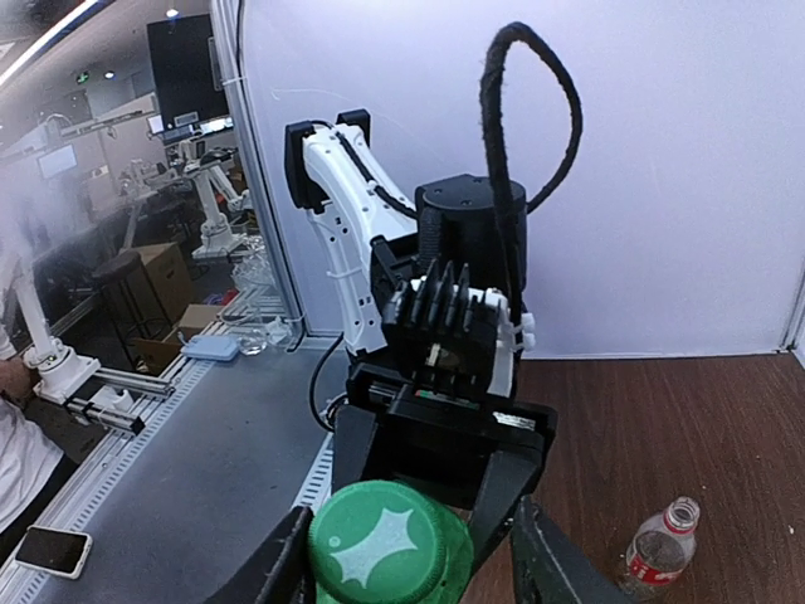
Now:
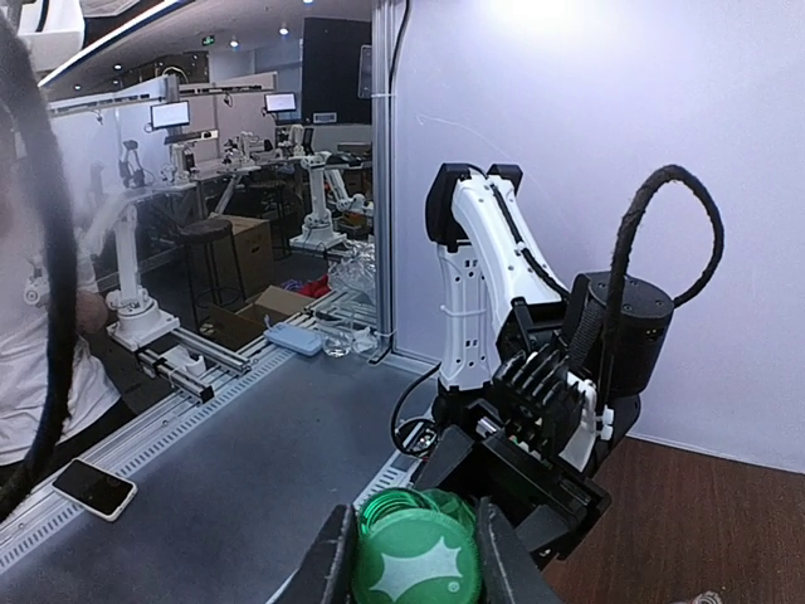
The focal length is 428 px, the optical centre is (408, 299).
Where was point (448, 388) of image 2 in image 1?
[355, 353]
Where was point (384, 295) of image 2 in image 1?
[283, 280]
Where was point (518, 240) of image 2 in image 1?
[369, 180]
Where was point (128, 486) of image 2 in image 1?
[83, 538]
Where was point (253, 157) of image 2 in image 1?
[148, 184]
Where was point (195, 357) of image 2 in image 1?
[121, 393]
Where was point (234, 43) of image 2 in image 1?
[109, 74]
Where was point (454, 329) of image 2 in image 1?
[344, 291]
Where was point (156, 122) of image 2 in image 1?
[45, 173]
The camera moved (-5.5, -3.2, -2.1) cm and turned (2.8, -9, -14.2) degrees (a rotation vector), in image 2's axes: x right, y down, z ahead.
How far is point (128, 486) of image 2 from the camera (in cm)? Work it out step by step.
In image 1: (83, 538)
Lens distortion: too large to triangulate
Depth by eye ≈ 53.0 cm
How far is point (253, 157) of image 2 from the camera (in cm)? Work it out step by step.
In image 1: (148, 184)
Lens distortion: too large to triangulate
Depth by eye ≈ 360.7 cm
